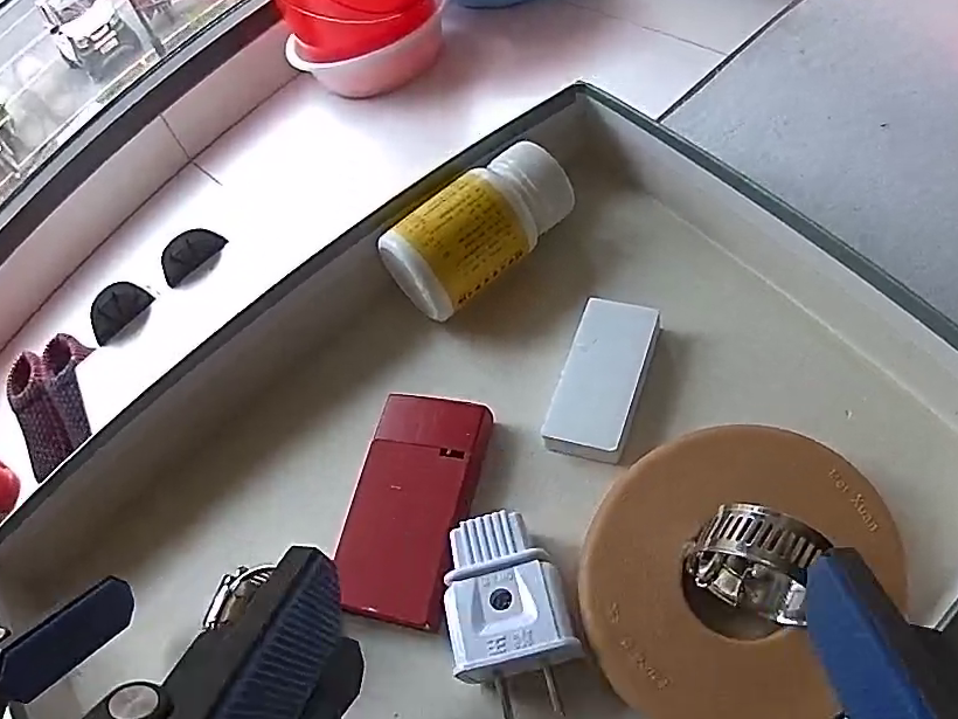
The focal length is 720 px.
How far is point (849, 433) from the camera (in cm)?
20.3
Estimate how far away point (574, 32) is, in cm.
127.0
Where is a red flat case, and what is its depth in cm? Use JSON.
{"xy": [416, 509], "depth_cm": 19.5}
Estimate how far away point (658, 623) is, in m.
0.165
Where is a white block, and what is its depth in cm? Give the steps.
Pixel: (603, 377)
Edges: (564, 366), (641, 392)
Apparent size = sqrt((641 - 564)**2 + (392 - 366)**2) = 81 px
Physical size ~ 2.4 cm
Distance = focal length * physical size / apparent size = 720 * 2.4 / 81 = 21.3 cm
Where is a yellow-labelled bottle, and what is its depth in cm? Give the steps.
Pixel: (474, 225)
Edges: (448, 184), (513, 268)
Apparent size = sqrt((513 - 448)**2 + (268 - 184)**2) = 106 px
Physical size ~ 3.5 cm
Distance = focal length * physical size / apparent size = 720 * 3.5 / 106 = 23.8 cm
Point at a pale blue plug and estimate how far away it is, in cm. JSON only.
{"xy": [504, 612], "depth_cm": 17.1}
